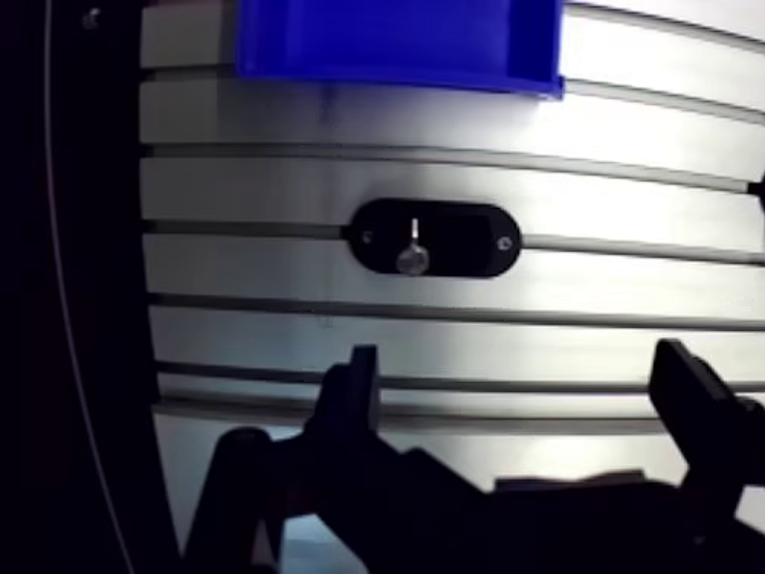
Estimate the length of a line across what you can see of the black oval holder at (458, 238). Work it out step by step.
True span ~ 4.5 cm
Edge pixels: (429, 275), (432, 200)
Apparent span = sqrt((432 - 429)**2 + (275 - 200)**2) = 75 px
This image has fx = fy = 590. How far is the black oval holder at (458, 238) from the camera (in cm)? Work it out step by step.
Depth = focal length * true span / apparent span = 590 * 4.5 / 75 = 35.4 cm
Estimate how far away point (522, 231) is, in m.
0.359
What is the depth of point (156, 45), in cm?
32.1
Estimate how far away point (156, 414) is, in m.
0.378
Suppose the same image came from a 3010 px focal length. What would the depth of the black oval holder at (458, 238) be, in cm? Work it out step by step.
Depth = focal length * true span / apparent span = 3010 * 4.5 / 75 = 180.6 cm
